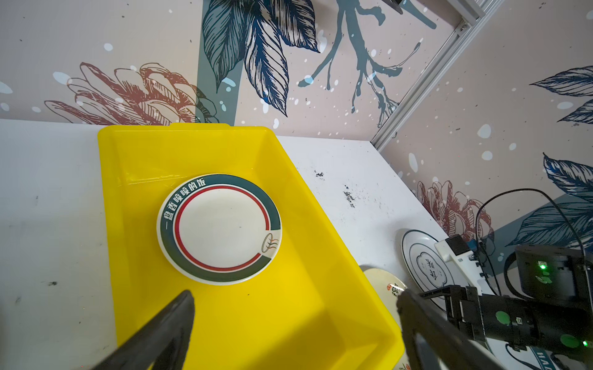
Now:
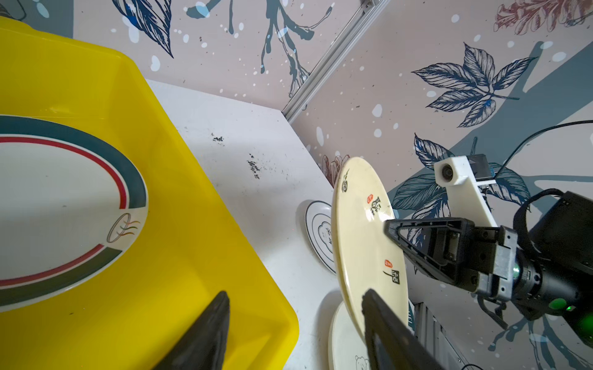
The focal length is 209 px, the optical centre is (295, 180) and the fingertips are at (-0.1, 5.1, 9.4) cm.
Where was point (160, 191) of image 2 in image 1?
[288, 218]
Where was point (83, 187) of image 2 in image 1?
[247, 215]
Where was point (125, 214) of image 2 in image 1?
[269, 234]
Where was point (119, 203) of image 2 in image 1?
[265, 226]
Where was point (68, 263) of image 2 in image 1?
[245, 263]
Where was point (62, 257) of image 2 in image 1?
[241, 258]
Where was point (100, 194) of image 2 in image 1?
[255, 220]
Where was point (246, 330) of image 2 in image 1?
[356, 336]
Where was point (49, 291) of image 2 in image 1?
[238, 278]
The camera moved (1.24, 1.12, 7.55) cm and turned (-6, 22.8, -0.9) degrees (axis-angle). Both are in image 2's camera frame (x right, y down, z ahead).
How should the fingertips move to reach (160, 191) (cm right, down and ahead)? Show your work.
Same point in image 1: (288, 218)
Lens distortion: small
Without the rotation = (288, 218) rotated by (6, -22.8, 0.9) degrees = (199, 197)
Parallax in x = 199 − 160 = 39 px
Pixels from centre = 199 − 295 = -96 px
Depth = (focal length × move right − pixels from centre × move ahead) ÷ parallax = (209 × 1.24 − (-96) × 7.55) ÷ 39 = (259.16 − (-724.8)) ÷ 39 = 983.96 ÷ 39 = 25.2 cm
Right of the camera = (x − centre x) × depth ÷ focal length = (160 − 295) × 25.2 ÷ 209 = -16.3 cm
Down from the camera = (y − centre y) × depth ÷ focal length = (191 − 180) × 25.2 ÷ 209 = 1.3 cm
Offset = (right, down, depth) − fingertips = (-16.3, 1.3, 25.2) − (-0.1, 5.1, 9.4) = (-16.2, -3.8, 15.8) cm
Between the fingers? no
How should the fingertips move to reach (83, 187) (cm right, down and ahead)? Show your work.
Same point in image 1: (247, 215)
Lens distortion: small
Without the rotation = (247, 215) rotated by (6, -22.8, 0.9) degrees = (146, 196)
Parallax in x = 146 − 83 = 63 px
Pixels from centre = 146 − 295 = -149 px
Depth = (focal length × move right − pixels from centre × move ahead) ÷ parallax = (209 × 1.24 − (-149) × 7.55) ÷ 63 = (259.16 − (-1124.95)) ÷ 63 = 1384.11 ÷ 63 = 22.0 cm
Right of the camera = (x − centre x) × depth ÷ focal length = (83 − 295) × 22.0 ÷ 209 = -22.3 cm
Down from the camera = (y − centre y) × depth ÷ focal length = (187 − 180) × 22.0 ÷ 209 = 0.7 cm
Offset = (right, down, depth) − fingertips = (-22.3, 0.7, 22.0) − (-0.1, 5.1, 9.4) = (-22.2, -4.4, 12.6) cm
Between the fingers? no
